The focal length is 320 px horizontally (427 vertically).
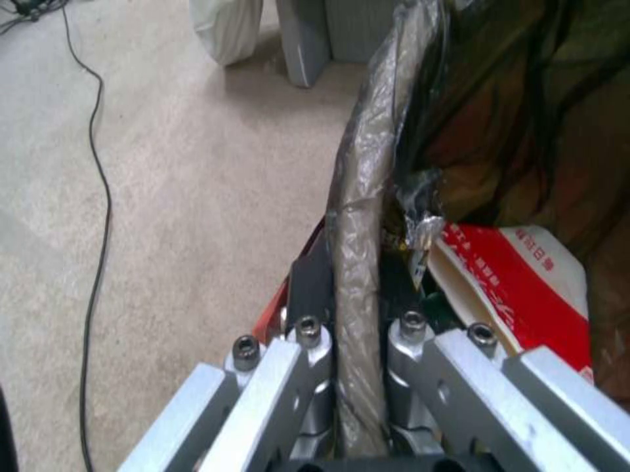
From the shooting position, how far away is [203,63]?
2.384 ft

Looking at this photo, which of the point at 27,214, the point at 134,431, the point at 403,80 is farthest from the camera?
the point at 27,214

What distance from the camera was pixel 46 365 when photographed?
413 millimetres

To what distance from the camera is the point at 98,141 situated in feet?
2.100

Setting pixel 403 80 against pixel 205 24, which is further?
pixel 205 24

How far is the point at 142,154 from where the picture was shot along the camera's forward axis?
599mm

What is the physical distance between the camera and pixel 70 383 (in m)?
0.396

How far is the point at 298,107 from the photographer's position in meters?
0.606

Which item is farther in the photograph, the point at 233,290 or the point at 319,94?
the point at 319,94

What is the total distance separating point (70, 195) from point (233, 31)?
1.237 feet

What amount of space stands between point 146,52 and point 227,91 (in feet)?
1.002

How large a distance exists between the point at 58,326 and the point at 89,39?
0.755 meters

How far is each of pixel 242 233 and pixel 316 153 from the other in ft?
0.540

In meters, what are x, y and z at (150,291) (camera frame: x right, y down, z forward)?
(-0.231, 0.054, 0.449)

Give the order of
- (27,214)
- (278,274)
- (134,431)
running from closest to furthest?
(134,431) < (278,274) < (27,214)

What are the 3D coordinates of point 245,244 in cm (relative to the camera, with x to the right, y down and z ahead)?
(-10.1, 0.4, 47.2)

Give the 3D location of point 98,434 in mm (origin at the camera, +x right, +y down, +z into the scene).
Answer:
(-248, 168, 363)

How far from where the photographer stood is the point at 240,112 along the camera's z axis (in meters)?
0.623

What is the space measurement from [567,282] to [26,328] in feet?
2.121

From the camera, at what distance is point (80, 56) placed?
0.848m

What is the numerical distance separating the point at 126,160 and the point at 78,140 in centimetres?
15.1

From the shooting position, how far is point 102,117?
0.680m

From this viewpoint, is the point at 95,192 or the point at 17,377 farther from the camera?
the point at 95,192
